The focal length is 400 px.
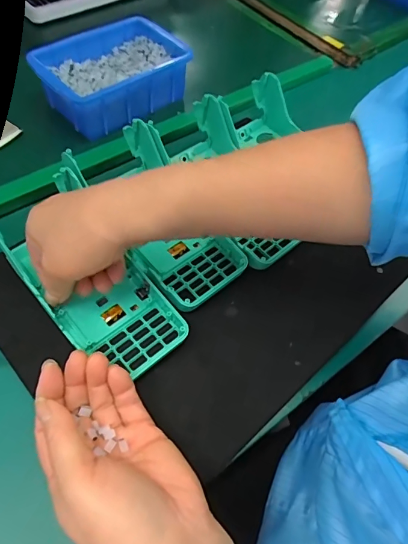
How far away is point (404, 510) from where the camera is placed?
154 mm

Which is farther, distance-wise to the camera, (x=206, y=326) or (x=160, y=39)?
(x=160, y=39)

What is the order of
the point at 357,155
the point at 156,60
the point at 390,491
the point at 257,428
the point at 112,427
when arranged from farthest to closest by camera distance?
the point at 156,60, the point at 257,428, the point at 112,427, the point at 357,155, the point at 390,491

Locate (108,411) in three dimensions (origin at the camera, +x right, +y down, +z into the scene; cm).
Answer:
(-6.2, 9.1, 26.3)

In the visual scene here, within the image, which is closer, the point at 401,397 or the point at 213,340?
the point at 401,397

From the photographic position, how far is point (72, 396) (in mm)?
264

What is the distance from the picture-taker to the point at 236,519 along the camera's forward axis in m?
0.329

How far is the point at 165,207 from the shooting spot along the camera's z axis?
243 mm

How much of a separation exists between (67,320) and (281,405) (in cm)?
17.7

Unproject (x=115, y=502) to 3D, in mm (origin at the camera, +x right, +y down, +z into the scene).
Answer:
(-44, 116, 202)

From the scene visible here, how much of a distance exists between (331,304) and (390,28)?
48.4 centimetres

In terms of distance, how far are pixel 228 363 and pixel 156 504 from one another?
125 mm

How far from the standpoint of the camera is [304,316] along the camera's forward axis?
1.107 feet

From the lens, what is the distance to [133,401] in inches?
10.62

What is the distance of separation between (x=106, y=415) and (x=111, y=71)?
1.169 ft

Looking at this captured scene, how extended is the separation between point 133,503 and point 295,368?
0.162 m

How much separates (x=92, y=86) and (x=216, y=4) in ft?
0.981

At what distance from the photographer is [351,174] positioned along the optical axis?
0.744ft

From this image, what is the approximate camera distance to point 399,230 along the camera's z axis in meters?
0.230

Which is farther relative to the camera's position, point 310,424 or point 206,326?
point 310,424

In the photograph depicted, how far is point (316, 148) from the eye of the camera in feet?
0.763

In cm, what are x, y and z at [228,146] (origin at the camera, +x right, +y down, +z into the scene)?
(2.5, -12.9, 41.4)

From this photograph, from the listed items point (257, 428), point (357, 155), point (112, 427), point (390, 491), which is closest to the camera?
point (390, 491)
